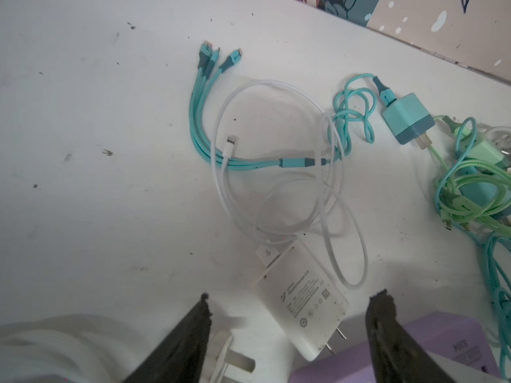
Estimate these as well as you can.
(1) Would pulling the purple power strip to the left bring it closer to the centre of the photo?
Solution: yes
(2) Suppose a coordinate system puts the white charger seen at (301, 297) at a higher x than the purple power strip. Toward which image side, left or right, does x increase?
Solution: left
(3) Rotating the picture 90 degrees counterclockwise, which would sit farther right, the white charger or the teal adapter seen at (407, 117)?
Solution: the white charger
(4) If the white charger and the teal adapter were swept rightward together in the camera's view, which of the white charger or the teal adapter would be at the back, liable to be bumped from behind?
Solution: the white charger
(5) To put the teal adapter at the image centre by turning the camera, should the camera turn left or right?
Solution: right
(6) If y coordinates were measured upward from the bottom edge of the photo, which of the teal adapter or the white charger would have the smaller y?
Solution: the white charger
